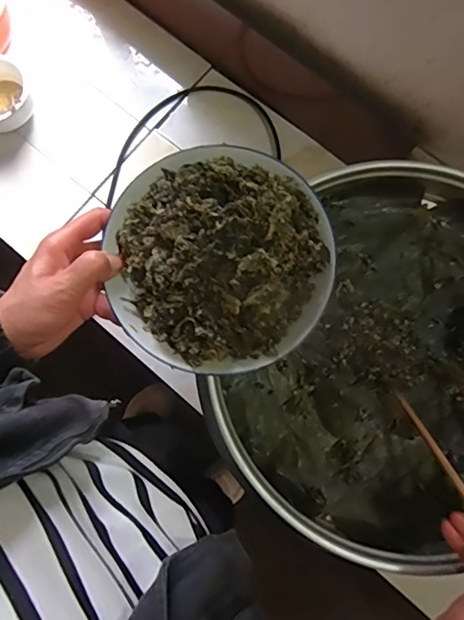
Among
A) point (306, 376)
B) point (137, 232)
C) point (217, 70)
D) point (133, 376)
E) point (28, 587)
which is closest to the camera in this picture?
point (28, 587)

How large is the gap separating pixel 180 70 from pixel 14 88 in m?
0.26

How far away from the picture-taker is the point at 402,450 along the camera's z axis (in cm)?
48.4

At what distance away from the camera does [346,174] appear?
1.490 feet

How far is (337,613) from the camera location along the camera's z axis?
1157mm

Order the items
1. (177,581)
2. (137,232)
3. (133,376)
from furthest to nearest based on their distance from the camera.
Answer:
(133,376) → (137,232) → (177,581)

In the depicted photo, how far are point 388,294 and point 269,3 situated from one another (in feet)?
1.30

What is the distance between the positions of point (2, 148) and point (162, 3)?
1.210 feet

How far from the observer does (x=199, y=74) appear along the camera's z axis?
77.3 cm

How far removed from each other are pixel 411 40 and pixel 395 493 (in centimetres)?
44.9

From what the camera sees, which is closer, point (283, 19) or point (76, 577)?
point (76, 577)

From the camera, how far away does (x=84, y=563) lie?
0.29m

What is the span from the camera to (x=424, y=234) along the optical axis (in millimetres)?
513

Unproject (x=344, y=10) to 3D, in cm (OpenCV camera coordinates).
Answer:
(12.6, -33.9, 53.5)

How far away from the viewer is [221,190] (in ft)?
1.22

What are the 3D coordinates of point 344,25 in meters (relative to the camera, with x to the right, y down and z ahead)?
(0.130, -0.331, 0.551)

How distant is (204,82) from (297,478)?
0.60m

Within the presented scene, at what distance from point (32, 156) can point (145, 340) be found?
52.5 centimetres

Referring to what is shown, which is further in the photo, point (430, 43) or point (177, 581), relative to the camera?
point (430, 43)

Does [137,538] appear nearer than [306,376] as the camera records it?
Yes

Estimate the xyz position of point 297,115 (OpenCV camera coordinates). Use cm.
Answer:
(10.4, -31.3, 77.1)

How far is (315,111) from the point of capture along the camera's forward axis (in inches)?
29.95

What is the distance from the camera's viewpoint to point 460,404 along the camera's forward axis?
0.49 meters
